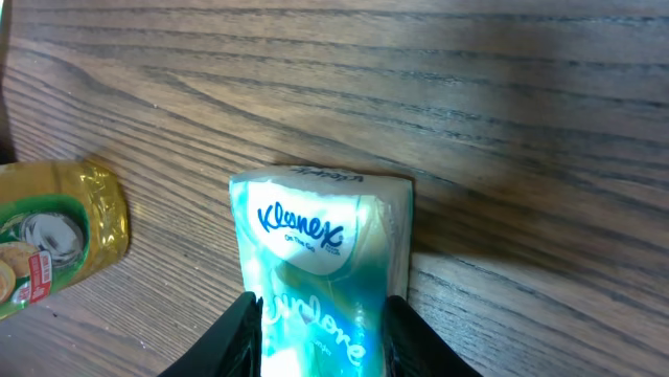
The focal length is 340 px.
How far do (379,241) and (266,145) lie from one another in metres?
0.059

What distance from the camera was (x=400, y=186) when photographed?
9.9cm

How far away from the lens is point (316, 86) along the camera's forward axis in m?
0.108

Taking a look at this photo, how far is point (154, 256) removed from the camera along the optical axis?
6.74 inches

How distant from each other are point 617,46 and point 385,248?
70 millimetres

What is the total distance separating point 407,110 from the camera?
0.323 feet

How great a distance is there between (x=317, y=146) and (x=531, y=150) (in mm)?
63

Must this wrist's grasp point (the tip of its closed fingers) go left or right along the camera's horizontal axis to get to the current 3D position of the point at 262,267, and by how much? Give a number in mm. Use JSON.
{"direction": "left", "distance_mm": 20}

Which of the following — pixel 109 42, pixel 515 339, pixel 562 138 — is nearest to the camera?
pixel 562 138

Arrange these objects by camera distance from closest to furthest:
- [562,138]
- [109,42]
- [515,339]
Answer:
[562,138] < [515,339] < [109,42]

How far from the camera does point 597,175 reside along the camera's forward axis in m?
0.084

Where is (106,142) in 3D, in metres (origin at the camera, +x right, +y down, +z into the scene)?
(-0.108, -0.021, 0.161)

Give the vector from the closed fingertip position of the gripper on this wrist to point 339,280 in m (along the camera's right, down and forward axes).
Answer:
(0.002, -0.011, -0.006)

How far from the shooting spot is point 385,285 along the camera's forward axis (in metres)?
0.088

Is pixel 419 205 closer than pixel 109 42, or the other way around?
pixel 419 205

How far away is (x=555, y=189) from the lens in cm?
8.8

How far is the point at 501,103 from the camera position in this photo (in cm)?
8.8

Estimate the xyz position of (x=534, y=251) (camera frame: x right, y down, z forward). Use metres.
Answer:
(0.057, 0.018, 0.095)

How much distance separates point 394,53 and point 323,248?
0.058m

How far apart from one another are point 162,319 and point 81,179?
85mm

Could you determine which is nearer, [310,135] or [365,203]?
[365,203]

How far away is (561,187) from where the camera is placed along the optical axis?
0.088 meters

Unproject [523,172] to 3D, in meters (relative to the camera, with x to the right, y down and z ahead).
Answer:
(0.051, -0.004, 0.090)

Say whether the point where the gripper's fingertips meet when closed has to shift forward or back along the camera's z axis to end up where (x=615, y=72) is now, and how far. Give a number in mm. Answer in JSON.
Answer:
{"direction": "back", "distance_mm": 18}

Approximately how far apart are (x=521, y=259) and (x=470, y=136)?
0.038 metres

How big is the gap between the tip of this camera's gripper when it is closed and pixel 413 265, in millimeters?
33
